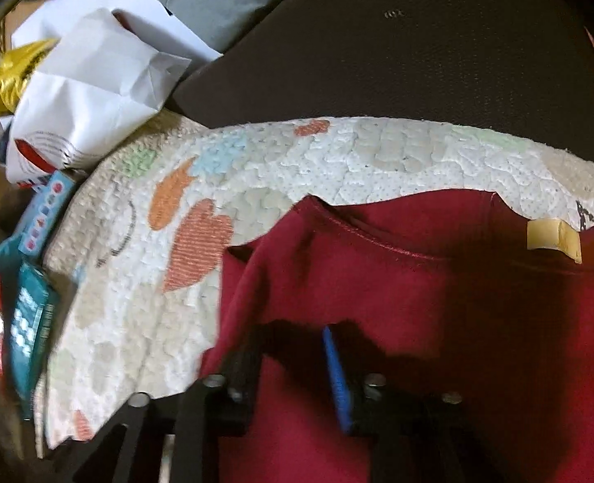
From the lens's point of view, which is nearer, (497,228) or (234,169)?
(497,228)

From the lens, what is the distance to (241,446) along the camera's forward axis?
0.298 feet

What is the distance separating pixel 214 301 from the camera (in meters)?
0.185

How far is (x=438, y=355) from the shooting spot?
90 mm

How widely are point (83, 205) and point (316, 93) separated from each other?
457 mm

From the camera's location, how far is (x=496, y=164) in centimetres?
13.8

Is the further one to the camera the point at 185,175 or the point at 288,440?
the point at 185,175

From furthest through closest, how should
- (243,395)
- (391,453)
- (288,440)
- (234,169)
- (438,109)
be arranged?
(234,169) → (438,109) → (288,440) → (243,395) → (391,453)

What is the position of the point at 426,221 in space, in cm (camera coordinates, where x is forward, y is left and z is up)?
(12.4, -7.0, 1.2)

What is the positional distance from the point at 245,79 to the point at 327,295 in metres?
0.308

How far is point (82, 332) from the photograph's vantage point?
0.818 feet

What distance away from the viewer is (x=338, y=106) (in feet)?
0.840

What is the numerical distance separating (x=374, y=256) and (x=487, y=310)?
0.062 meters

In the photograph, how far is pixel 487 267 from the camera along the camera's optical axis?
0.319 feet

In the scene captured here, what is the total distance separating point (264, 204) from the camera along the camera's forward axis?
0.681 ft

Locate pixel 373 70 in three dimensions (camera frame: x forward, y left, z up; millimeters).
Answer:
(202, -75, 172)

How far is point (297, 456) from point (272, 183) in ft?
0.653

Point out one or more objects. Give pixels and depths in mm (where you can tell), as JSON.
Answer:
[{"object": "garment", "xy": [431, 289], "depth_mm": 104}, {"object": "quilt", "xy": [246, 174], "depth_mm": 240}, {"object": "yellow label", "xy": [553, 238]}, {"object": "yellow bag", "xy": [4, 79]}]
